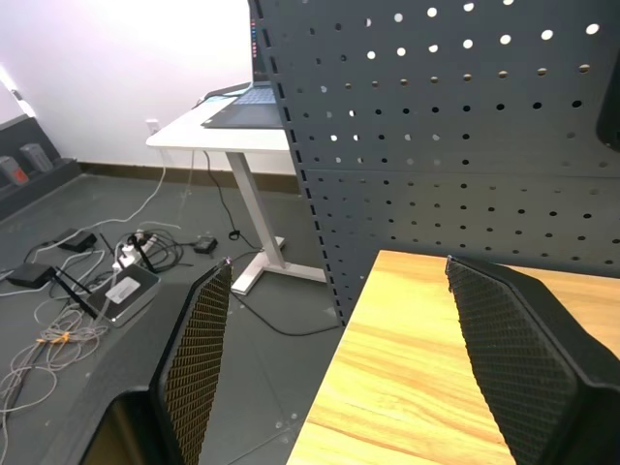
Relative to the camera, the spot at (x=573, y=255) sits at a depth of 34.7 cm.
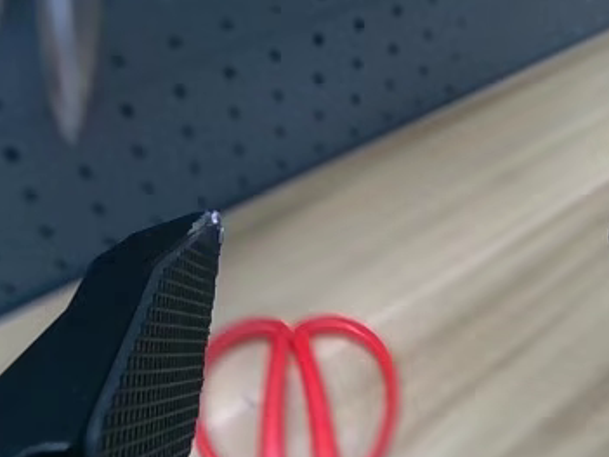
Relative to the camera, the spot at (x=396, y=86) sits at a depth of 37.9 cm.
